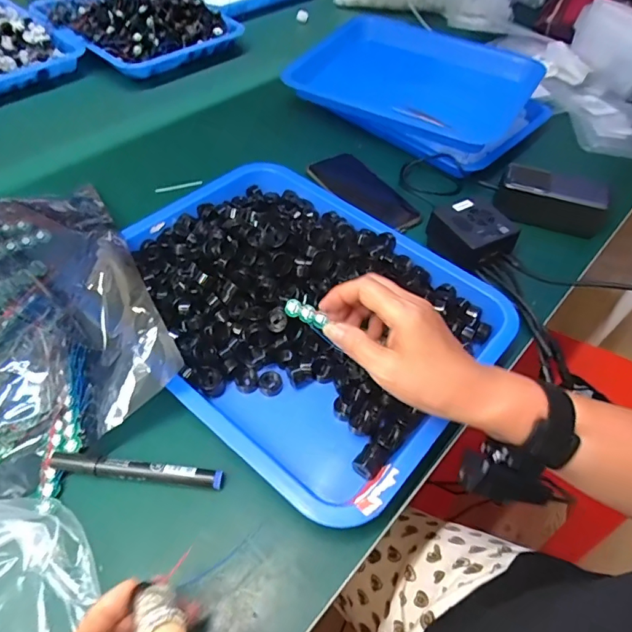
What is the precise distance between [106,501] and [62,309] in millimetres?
183

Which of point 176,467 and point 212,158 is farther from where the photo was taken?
point 212,158

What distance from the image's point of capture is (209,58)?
0.838 m

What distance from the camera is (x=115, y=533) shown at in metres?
0.356

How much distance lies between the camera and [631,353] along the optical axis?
1.424m

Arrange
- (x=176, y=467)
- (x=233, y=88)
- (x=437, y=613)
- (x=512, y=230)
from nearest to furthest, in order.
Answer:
1. (x=176, y=467)
2. (x=437, y=613)
3. (x=512, y=230)
4. (x=233, y=88)

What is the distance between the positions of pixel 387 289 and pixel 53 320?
30.6 cm

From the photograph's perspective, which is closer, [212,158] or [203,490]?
[203,490]

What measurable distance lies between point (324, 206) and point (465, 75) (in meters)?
0.361

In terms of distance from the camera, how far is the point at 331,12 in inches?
36.97

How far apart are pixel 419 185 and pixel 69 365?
1.567ft

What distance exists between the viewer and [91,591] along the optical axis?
33.0 cm

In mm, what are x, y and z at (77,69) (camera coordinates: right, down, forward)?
(-395, -407, 796)

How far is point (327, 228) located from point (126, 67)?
1.547ft

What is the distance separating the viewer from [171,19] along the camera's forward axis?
0.793 metres

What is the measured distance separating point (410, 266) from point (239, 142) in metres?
0.391

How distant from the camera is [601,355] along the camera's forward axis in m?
0.794

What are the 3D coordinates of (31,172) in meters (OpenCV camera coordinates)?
(-0.473, -0.239, 0.801)

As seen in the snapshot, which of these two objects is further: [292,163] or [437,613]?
[292,163]

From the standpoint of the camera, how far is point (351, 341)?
1.182 ft

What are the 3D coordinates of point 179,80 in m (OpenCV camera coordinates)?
(-0.232, -0.401, 0.814)

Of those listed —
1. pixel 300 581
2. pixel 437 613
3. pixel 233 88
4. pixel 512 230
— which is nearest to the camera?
pixel 300 581

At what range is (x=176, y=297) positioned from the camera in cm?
46.8
